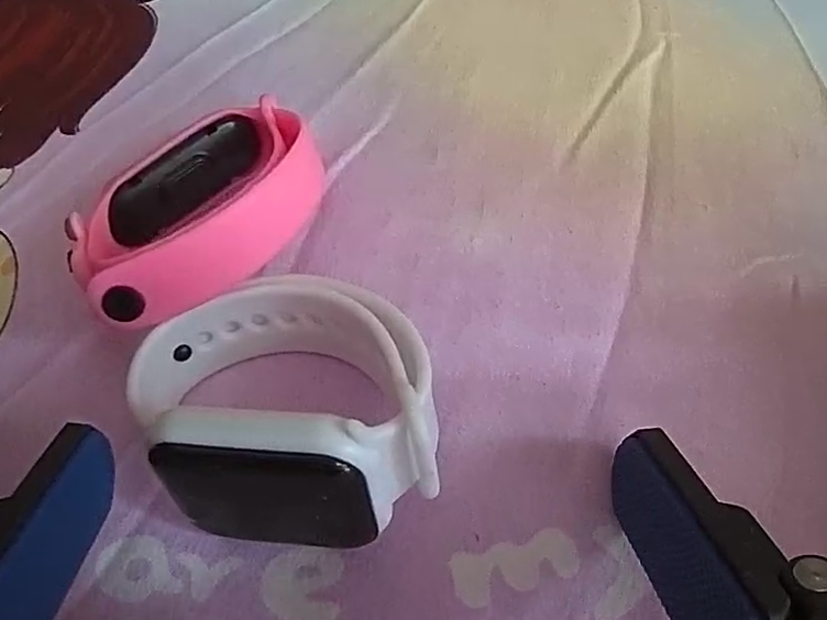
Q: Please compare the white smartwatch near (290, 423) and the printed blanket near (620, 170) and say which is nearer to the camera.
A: white smartwatch
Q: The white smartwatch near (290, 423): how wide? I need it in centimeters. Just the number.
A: 4.7
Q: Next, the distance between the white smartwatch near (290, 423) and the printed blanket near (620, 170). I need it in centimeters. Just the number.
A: 10.5
